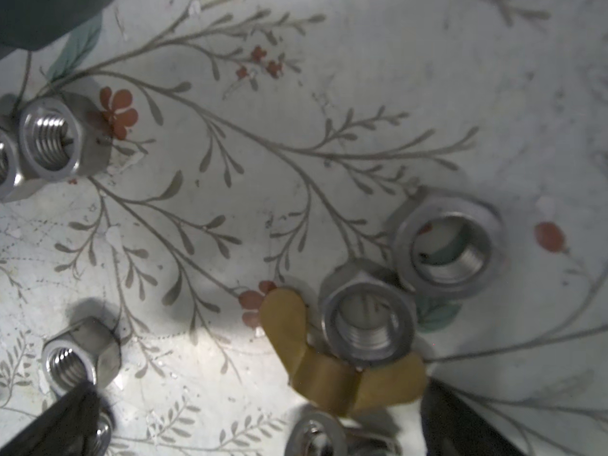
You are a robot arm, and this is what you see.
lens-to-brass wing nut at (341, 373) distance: 9.2 cm
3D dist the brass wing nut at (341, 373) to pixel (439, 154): 6.0 cm
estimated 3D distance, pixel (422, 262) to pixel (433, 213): 1.8 cm
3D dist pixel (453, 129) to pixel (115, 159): 9.9 cm
